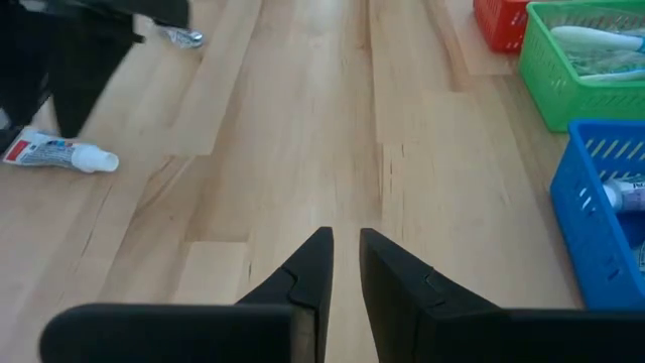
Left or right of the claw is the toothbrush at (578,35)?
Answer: right
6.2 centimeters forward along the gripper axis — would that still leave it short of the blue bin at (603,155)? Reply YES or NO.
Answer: YES
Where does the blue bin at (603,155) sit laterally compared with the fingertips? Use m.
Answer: right 0.170 meters
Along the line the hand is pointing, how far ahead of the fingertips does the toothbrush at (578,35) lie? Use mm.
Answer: 194 millimeters
